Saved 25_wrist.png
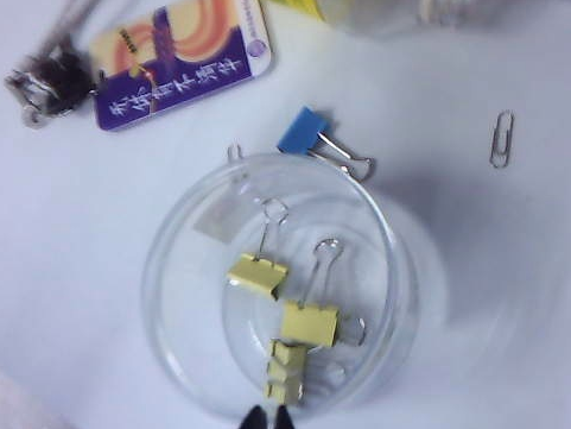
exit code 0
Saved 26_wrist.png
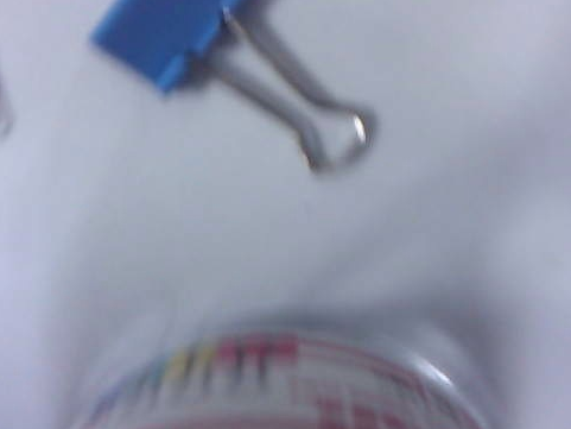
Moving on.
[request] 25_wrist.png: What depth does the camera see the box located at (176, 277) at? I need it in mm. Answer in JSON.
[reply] {"result_mm": 285}
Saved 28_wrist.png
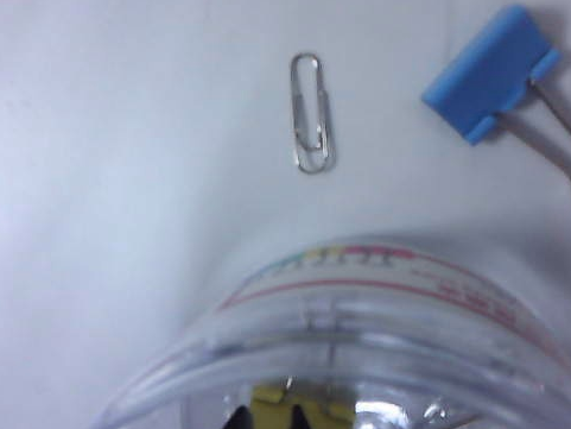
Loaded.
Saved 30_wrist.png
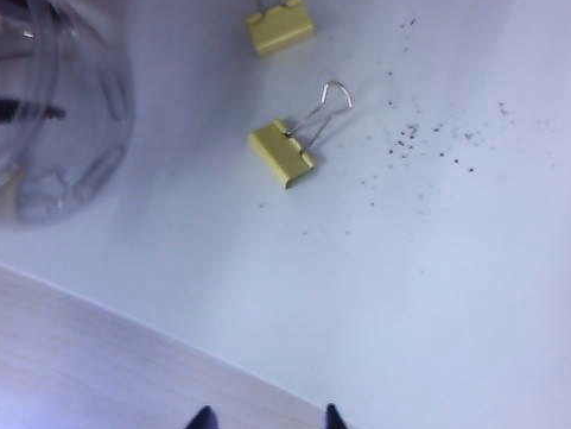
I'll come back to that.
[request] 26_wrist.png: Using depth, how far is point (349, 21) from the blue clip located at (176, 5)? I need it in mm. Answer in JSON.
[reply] {"result_mm": 30}
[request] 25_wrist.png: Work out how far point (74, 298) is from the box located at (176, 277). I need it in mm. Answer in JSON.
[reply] {"result_mm": 62}
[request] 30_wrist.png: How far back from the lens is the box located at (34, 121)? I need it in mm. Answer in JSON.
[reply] {"result_mm": 244}
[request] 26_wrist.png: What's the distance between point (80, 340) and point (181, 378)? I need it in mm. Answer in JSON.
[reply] {"result_mm": 32}
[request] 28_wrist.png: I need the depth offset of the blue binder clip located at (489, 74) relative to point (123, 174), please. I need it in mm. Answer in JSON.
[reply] {"result_mm": -31}
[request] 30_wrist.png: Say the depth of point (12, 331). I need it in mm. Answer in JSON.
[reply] {"result_mm": 298}
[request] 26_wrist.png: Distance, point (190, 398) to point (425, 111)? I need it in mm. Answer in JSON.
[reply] {"result_mm": 64}
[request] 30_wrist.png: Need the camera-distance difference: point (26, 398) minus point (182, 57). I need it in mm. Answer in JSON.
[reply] {"result_mm": 55}
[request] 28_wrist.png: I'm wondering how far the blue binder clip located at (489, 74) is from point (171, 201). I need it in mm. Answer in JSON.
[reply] {"result_mm": 81}
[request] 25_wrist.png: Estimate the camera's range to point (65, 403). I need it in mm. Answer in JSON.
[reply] {"result_mm": 288}
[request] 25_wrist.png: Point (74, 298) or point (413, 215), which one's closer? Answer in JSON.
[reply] {"result": "point (413, 215)"}
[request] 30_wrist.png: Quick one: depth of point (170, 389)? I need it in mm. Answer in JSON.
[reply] {"result_mm": 284}
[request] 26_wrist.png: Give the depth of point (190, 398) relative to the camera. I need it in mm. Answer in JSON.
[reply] {"result_mm": 88}
